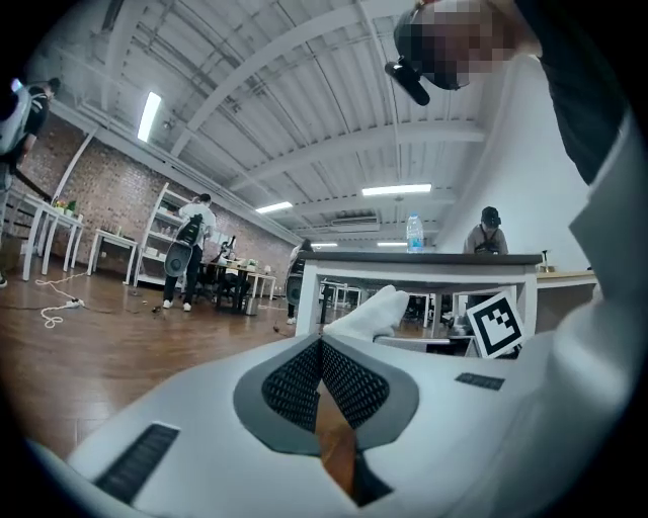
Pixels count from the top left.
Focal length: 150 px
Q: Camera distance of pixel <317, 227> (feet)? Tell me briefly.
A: 17 feet or so.
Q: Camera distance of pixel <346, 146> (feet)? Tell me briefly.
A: 7 feet or so.
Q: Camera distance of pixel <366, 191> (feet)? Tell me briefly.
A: 8 feet or so.
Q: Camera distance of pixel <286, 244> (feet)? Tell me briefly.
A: 19 feet or so.
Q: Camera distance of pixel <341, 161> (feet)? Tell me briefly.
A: 9 feet or so.
